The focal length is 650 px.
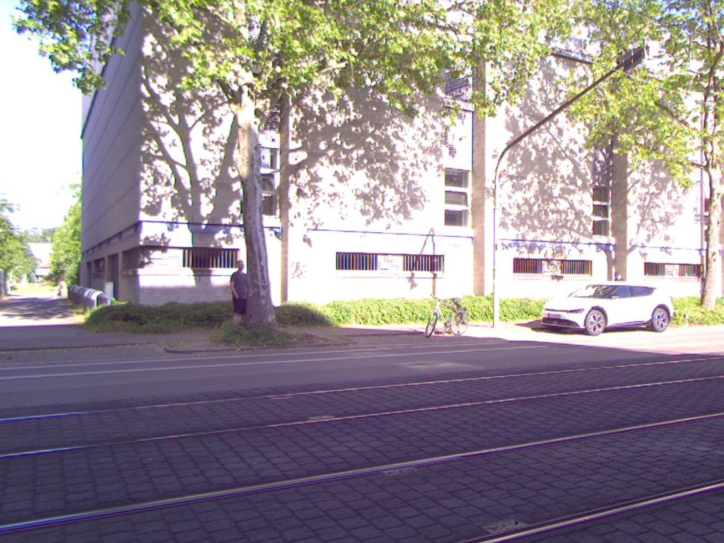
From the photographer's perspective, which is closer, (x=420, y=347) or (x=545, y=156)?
(x=420, y=347)

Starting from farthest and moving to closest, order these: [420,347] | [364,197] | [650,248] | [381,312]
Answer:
[650,248], [364,197], [381,312], [420,347]

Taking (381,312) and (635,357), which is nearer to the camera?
(635,357)

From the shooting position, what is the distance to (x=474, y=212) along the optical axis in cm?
2381

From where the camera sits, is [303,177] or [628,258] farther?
[628,258]

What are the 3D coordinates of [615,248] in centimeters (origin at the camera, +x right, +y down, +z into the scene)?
(1098, -94, 2711)

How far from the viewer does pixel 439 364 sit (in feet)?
34.5

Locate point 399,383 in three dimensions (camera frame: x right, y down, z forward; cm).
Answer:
(49, 135, 810)

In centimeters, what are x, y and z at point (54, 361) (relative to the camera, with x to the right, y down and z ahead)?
(-543, 153, 1195)

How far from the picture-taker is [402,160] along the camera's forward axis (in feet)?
74.9

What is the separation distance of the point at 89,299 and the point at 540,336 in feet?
50.6

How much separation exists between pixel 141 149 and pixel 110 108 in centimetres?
792

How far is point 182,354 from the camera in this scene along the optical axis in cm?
1281

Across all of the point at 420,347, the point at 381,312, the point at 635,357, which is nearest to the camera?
the point at 635,357

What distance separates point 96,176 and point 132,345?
19.7 m

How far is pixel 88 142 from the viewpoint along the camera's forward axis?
3634cm

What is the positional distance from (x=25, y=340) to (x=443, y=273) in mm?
13781

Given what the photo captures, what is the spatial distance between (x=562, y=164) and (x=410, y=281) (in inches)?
338

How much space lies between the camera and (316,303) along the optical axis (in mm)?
19785

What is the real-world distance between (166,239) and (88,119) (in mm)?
21079

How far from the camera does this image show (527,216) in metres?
25.3

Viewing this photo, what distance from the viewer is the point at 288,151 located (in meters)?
20.2

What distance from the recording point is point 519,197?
25094 mm
